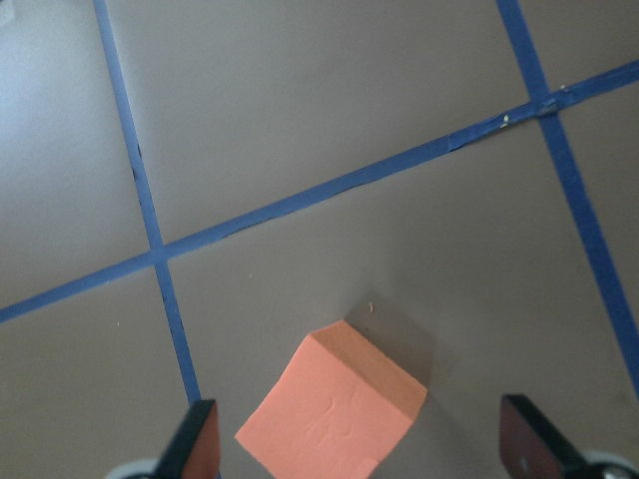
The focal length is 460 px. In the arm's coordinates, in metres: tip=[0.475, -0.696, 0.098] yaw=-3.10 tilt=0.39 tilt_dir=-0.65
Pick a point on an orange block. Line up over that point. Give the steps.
Orange block: at (342, 404)
Going straight down, the gripper lands at: (382, 385)
Offset right in the picture ≈ -0.016 m
Offset up in the picture ≈ -0.007 m
Picture right, in the arm's axes = (cos(yaw), sin(yaw)) = (cos(-3.10), sin(-3.10)) = (-0.999, -0.042)
Picture up, in the arm's axes = (-sin(yaw), cos(yaw)) = (0.042, -0.999)
Move = offset right × picture right + offset up × picture up = -0.016 × (-0.999, -0.042) + (-0.007) × (0.042, -0.999) = (0.016, 0.008) m
New position = tip + move = (0.475, -0.696) + (0.016, 0.008) = (0.491, -0.688) m
Length of the move = √(0.016² + 0.008²) = 0.018 m
Lined up before moving (within 0.02 m)? 0.018 < 0.02, so yes
